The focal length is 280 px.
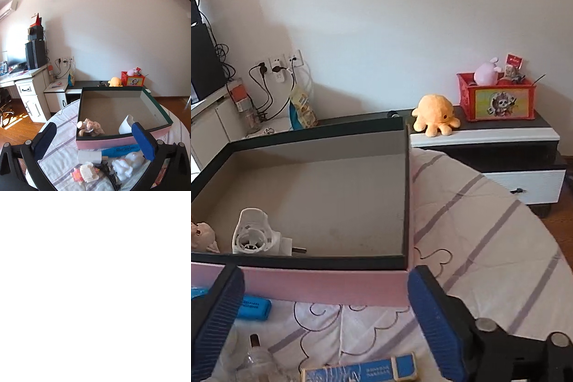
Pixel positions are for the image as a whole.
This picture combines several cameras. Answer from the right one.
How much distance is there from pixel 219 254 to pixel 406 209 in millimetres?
157

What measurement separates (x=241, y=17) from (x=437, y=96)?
3.347 feet

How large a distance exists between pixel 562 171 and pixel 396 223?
1102 mm

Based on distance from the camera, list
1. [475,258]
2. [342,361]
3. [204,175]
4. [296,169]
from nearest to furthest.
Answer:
[342,361] < [475,258] < [204,175] < [296,169]

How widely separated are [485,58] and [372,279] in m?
1.31

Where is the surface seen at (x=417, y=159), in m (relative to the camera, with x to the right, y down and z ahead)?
(0.048, -0.042, 0.376)

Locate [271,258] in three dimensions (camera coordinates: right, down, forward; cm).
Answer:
(-8.1, 5.0, 19.5)

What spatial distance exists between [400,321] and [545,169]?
3.635ft

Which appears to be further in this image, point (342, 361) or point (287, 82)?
point (287, 82)

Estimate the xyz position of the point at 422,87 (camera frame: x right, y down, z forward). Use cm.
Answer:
(21.0, -49.2, 129.5)

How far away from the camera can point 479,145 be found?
40.84 inches

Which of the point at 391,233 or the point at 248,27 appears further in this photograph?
the point at 248,27

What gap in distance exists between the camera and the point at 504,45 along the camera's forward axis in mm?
1129

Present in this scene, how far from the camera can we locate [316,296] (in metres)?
0.21

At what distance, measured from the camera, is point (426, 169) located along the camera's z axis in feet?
1.17

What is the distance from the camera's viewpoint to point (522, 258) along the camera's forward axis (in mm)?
226

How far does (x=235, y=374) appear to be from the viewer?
0.17 metres

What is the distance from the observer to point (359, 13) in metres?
1.10

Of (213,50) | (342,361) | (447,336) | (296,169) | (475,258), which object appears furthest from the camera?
(213,50)

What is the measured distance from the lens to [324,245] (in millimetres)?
272

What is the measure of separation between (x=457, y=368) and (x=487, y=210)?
0.763 ft

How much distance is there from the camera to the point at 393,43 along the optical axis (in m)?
1.18

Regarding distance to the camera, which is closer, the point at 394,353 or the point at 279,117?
the point at 394,353
